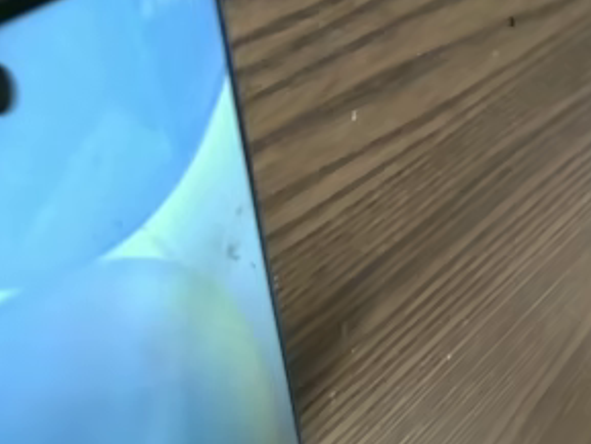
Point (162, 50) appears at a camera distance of 3.1 in.
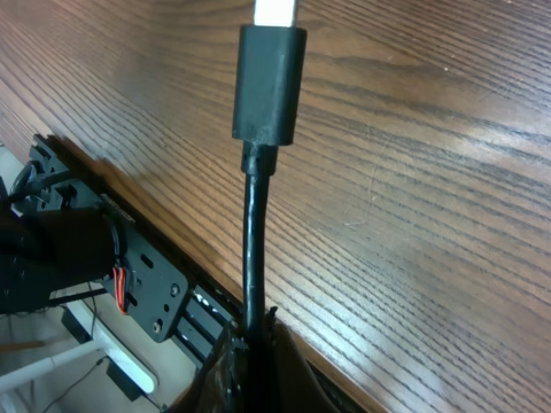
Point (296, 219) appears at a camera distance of 10.3 in.
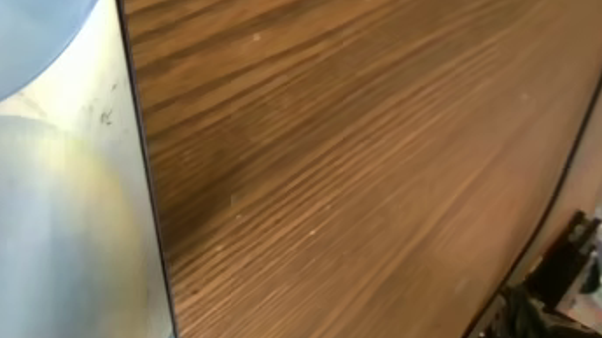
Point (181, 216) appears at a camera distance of 5.0 in.
